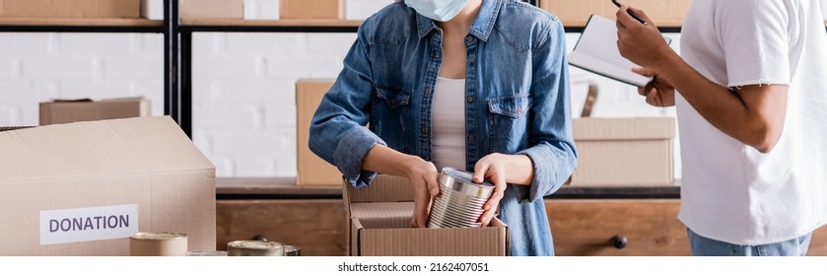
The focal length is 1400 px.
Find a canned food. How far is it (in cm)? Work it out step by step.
Location: (458, 200)
Opposite edges: (438, 227), (473, 181)
Size in the image = √((473 - 438)² + (227 - 181)²) = 58 px
Real size ≈ 10.6 cm
Distance from the camera = focal length × real size / size in the image = 1400 × 10.6 / 58 = 255.9 cm
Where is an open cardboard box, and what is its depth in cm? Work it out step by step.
Location: (396, 230)
Opposite edges: (347, 210), (507, 251)
Size in the image = √((507 - 347)² + (251 - 210)²) = 165 px
Real size ≈ 29.2 cm
Distance from the camera = focal length × real size / size in the image = 1400 × 29.2 / 165 = 247.8 cm
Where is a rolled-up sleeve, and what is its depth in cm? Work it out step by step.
Location: (549, 118)
Opposite edges: (545, 195), (555, 18)
Size in the image = √((555 - 545)² + (195 - 18)²) = 177 px
Real size ≈ 42.0 cm
Distance from the camera = focal length × real size / size in the image = 1400 × 42.0 / 177 = 332.2 cm
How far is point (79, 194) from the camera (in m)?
2.766
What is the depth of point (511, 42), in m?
3.346
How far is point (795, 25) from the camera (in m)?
3.131
